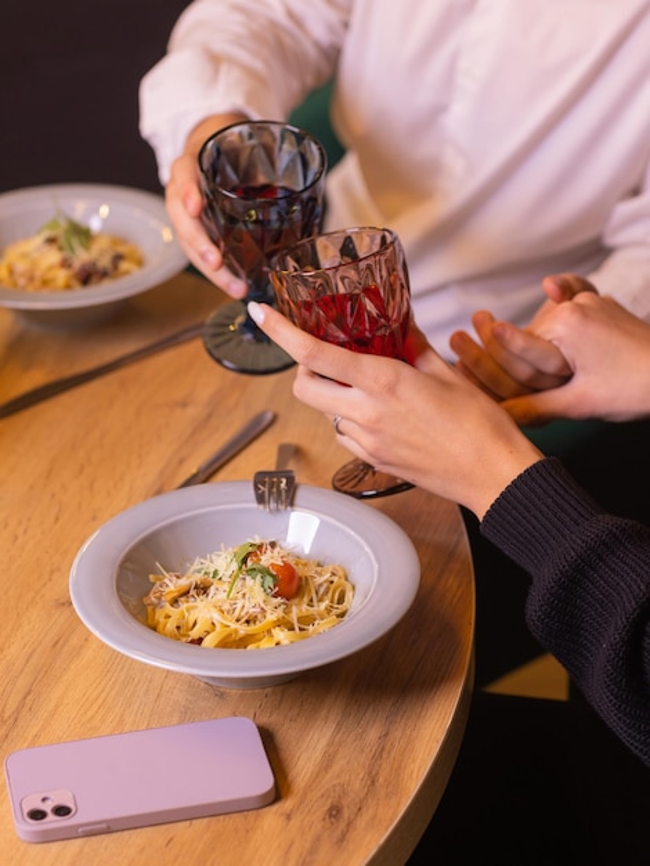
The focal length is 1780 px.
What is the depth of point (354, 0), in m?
1.690
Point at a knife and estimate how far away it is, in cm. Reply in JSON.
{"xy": [230, 448], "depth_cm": 127.2}
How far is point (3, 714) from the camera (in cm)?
106.2
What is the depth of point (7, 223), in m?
1.549
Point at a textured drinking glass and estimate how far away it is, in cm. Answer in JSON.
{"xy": [349, 313], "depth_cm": 113.8}
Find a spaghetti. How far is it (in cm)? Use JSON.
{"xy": [249, 599], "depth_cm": 109.0}
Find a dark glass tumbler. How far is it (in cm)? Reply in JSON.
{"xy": [257, 223], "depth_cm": 125.9}
